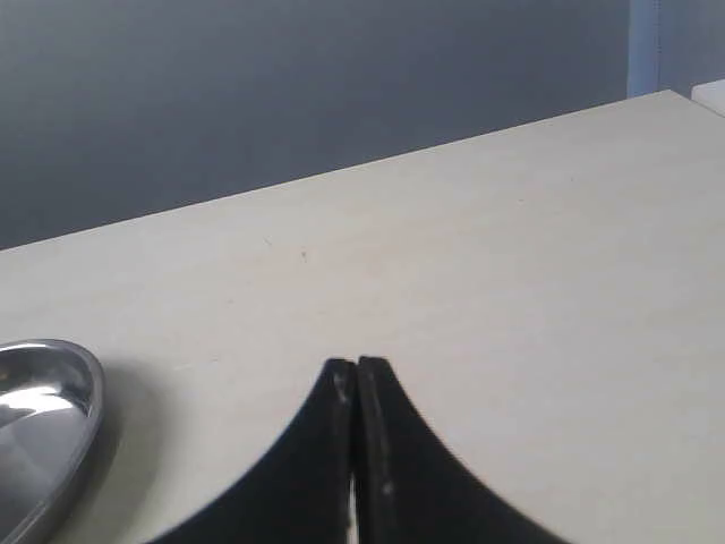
1. What's the distance to the surface at <43, 441> from the camera position in millimetres? Return JSON.
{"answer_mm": 379}
2. Any idea how far the surface at <610, 460> is from the surface at <310, 333> in millimetres? Return JSON.
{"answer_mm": 214}
3. Which of the surface at <610, 460> and the surface at <108, 402> is the camera farther from? Return JSON.
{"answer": "surface at <108, 402>"}
